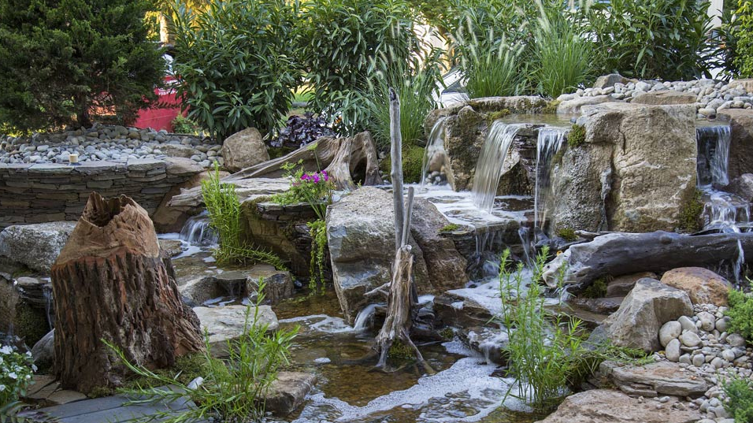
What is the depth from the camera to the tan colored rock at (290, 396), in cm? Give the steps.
Edges: (304, 372), (271, 413)
Real size across the view ≈ 34.6 cm
Size in pixels = √((304 - 271)² + (413 - 372)²) = 53 px
Focal length ≈ 650 px
Depth = focal length × real size / size in pixels = 650 × 34.6 / 53 = 424.3 cm
